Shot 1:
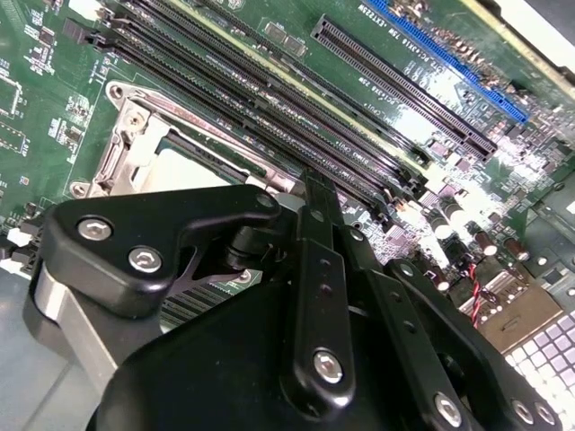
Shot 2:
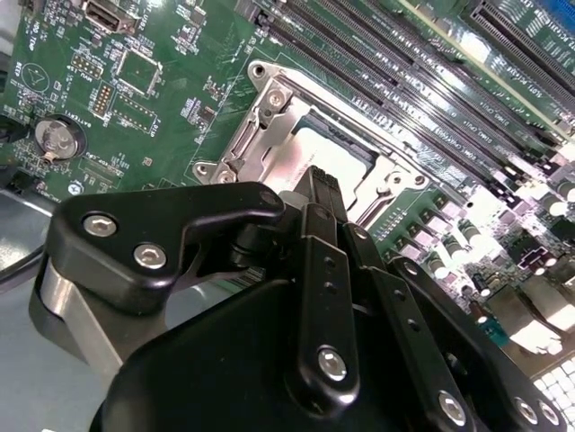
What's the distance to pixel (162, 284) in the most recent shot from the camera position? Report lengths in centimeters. 7.0 cm
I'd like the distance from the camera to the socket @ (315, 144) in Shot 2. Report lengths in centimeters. 16.3 cm
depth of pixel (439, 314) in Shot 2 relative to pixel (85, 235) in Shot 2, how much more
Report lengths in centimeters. 3.4 cm
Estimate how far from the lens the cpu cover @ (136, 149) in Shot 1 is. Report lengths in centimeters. 15.6 cm
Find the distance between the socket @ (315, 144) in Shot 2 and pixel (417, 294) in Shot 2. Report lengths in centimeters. 8.2 cm
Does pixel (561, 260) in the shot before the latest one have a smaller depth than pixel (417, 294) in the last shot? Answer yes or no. no
